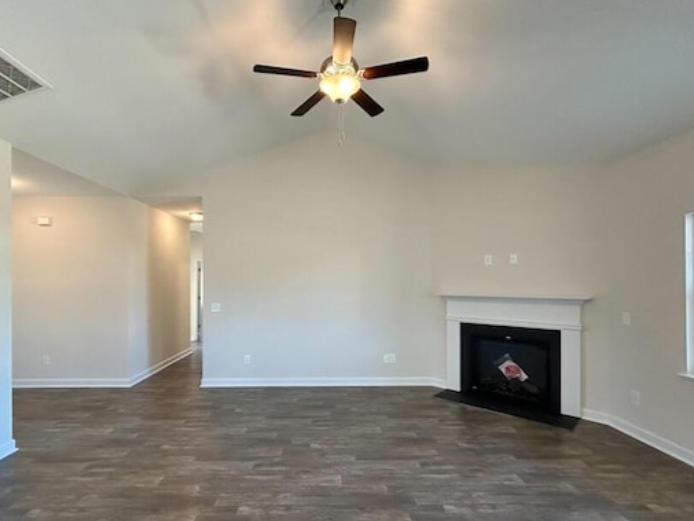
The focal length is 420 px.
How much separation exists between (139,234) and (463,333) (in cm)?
464

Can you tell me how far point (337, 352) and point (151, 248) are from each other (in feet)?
10.5

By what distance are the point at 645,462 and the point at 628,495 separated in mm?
736

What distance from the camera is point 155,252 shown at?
641cm

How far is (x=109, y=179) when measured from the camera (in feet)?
15.9

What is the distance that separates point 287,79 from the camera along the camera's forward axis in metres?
4.21

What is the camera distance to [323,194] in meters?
5.91

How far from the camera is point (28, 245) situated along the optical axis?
5.49 m

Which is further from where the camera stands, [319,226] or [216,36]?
[319,226]

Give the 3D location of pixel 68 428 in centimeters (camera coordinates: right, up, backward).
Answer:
(-276, -166, -395)

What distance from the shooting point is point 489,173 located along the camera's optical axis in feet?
17.9

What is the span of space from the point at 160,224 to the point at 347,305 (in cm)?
328

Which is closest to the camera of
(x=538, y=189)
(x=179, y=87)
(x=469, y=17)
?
(x=469, y=17)

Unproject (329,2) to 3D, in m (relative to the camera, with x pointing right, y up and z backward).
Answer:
(-0.14, 1.89, -3.22)

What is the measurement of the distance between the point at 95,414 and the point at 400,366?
376cm

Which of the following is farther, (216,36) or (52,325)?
(52,325)

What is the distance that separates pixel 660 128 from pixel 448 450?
321cm

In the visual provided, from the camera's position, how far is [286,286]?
5814 millimetres

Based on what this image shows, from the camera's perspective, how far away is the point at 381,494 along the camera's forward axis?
2.83 meters

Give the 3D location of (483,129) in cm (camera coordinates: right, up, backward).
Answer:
(142, 137, -466)

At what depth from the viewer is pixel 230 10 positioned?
10.0 feet

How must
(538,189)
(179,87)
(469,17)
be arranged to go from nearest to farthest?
(469,17) → (179,87) → (538,189)

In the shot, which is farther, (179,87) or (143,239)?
(143,239)
